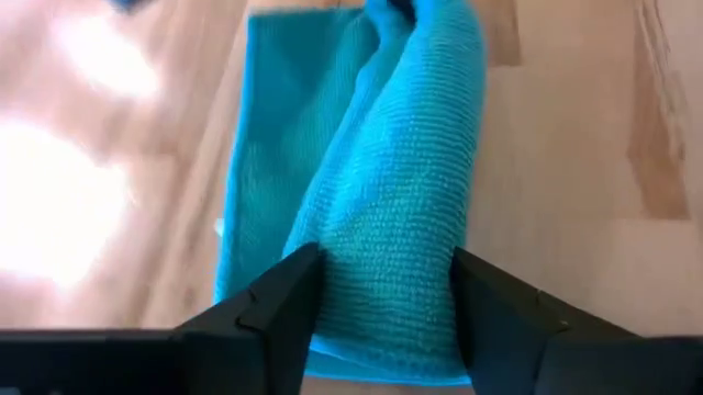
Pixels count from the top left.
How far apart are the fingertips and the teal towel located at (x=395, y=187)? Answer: Roughly 0.024 meters.
